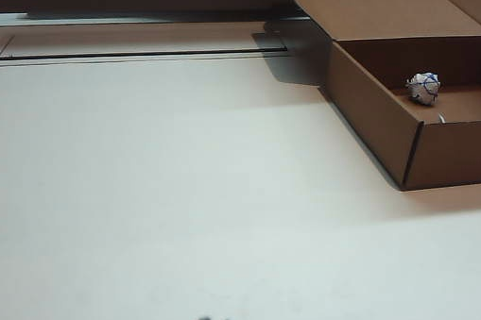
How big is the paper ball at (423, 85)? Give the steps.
Physical span: about 3.4 cm
Endpoints: (423, 73), (423, 104)
Span in the image = 104 - 73 = 31 px
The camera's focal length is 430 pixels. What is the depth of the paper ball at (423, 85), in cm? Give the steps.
Depth = focal length * physical span / span in the image = 430 * 3.4 / 31 = 47.2 cm
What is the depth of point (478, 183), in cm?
36.4
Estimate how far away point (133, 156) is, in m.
0.380
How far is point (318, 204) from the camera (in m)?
0.334
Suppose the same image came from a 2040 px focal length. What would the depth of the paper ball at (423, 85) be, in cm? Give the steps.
Depth = focal length * physical span / span in the image = 2040 * 3.4 / 31 = 223.7 cm
